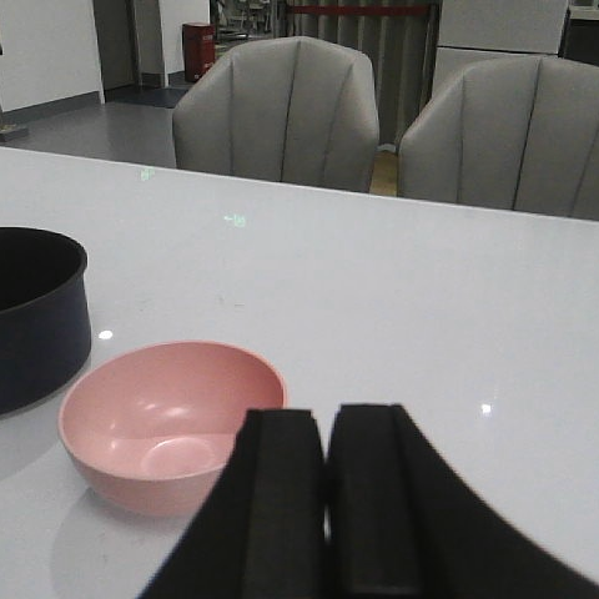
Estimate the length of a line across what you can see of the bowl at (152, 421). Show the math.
True size: about 12.9 cm
Edge pixels: (96, 492), (222, 344)
Apparent size = sqrt((222 - 96)^2 + (492 - 344)^2) = 194 px
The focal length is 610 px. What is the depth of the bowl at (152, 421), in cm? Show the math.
Depth = focal length * true size / apparent size = 610 * 12.9 / 194 = 40.6 cm
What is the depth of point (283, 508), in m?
0.09
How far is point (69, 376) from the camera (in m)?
0.47
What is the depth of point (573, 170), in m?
1.19
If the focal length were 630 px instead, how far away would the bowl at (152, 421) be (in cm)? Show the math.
Depth = focal length * true size / apparent size = 630 * 12.9 / 194 = 41.9 cm
